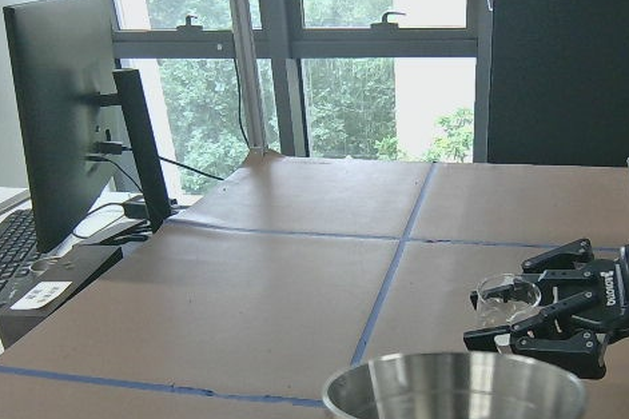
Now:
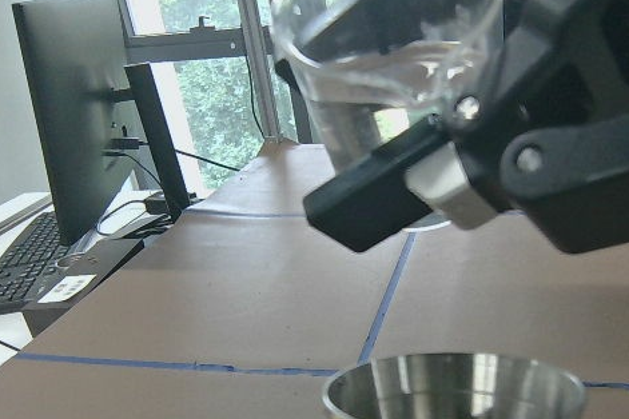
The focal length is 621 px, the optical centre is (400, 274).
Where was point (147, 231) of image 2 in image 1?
[125, 237]
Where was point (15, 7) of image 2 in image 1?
[6, 10]
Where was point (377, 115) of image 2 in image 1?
moved
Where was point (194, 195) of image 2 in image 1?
[174, 201]
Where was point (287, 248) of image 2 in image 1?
[270, 267]
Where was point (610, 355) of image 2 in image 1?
[589, 398]
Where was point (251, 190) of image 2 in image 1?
[234, 202]
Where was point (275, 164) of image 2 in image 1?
[260, 176]
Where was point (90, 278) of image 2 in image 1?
[65, 285]
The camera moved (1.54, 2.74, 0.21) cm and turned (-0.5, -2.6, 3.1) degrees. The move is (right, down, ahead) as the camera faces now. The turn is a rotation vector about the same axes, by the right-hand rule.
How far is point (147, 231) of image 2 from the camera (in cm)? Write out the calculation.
In image 1: (125, 237)
Lens distortion: small
Corrected for the turn = (125, 237) rotated by (0.5, 2.6, -3.1) degrees = (156, 246)
Parallax in y = 246 - 231 = 15 px
Pixels from centre = 246 - 274 = -28 px
Depth = (focal length · move down - pixels from centre · move ahead) / parallax = (621 · 2.74 - (-28) · 0.21) / 15 = (1701.54 - (-5.88)) / 15 = 1707.42 / 15 = 113.8 cm
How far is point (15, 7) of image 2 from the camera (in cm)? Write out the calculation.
In image 1: (6, 10)
Lens distortion: small
Corrected for the turn = (6, 10) rotated by (0.5, 2.6, -3.1) degrees = (30, 31)
Parallax in y = 31 - 7 = 24 px
Pixels from centre = 31 - 274 = -243 px
Depth = (focal length · move down - pixels from centre · move ahead) / parallax = (621 · 2.74 - (-243) · 0.21) / 24 = (1701.54 - (-51.03)) / 24 = 1752.57 / 24 = 73.0 cm
